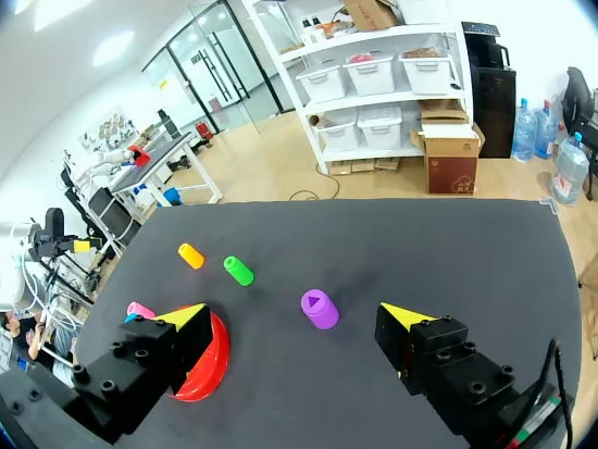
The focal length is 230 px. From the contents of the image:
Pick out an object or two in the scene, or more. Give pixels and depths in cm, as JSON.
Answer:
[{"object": "purple cylinder", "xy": [316, 308], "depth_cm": 24.2}]

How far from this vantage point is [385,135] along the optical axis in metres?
1.425

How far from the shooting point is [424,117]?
46.23 inches

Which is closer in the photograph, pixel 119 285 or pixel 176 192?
pixel 119 285

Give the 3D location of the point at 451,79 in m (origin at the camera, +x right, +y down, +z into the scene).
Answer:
(0.966, -0.928, 1.003)

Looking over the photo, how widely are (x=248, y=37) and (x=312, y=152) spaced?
2880 millimetres

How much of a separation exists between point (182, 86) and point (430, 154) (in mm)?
4954

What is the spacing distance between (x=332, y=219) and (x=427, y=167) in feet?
3.503

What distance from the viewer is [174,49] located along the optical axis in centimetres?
311.5

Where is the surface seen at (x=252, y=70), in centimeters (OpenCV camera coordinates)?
(-84.7, -281.7, 344.9)

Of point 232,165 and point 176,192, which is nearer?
point 176,192

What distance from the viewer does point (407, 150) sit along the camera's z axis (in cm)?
142.3

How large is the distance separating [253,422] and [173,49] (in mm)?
5403

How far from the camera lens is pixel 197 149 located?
4.233 meters

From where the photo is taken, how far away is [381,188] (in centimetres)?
154.5

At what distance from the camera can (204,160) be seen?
349.0cm

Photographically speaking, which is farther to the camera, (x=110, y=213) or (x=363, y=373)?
(x=110, y=213)

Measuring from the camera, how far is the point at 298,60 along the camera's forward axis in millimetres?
2306
